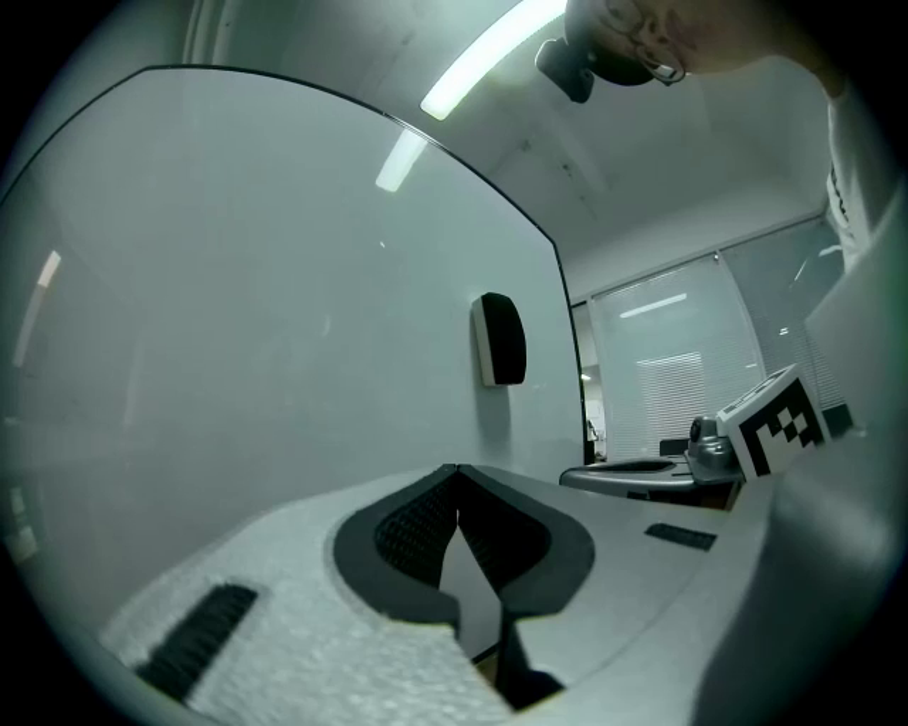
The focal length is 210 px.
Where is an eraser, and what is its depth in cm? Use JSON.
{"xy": [497, 342], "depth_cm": 23.8}
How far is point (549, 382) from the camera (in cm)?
35.2
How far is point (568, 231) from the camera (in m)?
2.071
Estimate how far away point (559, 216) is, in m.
2.170
